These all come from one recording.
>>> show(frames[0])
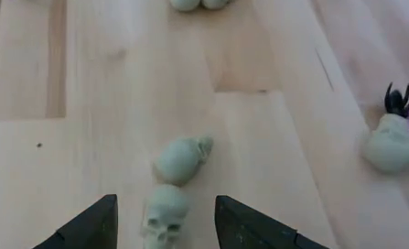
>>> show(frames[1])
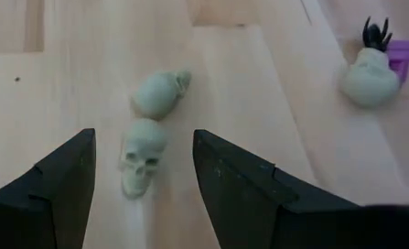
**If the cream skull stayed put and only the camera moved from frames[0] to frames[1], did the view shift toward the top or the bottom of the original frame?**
the bottom

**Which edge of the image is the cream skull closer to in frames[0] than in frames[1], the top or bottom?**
bottom

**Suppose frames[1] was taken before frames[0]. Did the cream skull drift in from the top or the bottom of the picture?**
the top

